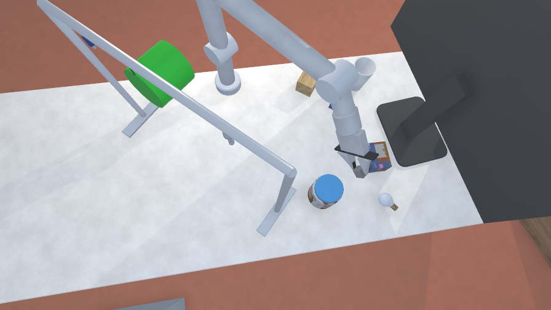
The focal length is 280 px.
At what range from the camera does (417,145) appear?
88.0cm

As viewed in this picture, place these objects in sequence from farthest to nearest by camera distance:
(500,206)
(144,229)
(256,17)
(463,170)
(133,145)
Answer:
(133,145) > (144,229) > (463,170) > (500,206) > (256,17)

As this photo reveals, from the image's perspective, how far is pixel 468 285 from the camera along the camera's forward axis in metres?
1.480

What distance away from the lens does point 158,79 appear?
42.5cm

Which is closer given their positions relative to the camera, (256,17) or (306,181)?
(256,17)

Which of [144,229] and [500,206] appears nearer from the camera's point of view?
[500,206]

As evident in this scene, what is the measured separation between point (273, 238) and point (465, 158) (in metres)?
0.537

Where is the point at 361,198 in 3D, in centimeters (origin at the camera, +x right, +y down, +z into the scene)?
(25.6, 12.8, 83.0)

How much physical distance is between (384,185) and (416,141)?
0.183 meters

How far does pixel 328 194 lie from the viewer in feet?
2.350

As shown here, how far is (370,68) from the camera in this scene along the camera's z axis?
0.878 meters

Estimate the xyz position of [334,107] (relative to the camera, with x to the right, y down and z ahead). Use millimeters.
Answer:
(129, -103, 609)

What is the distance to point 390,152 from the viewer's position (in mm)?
880

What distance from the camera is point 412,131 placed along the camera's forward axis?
847 millimetres

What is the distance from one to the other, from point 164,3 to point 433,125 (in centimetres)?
193.6

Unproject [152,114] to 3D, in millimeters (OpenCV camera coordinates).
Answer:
(-388, -127, 882)

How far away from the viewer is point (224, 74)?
2.730 ft

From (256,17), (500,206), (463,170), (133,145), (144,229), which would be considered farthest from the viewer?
(133,145)

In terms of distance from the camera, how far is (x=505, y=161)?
59.9 cm

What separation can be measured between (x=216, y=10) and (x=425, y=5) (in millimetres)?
527

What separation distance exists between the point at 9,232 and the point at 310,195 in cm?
82.3

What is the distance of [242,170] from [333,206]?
28.9cm
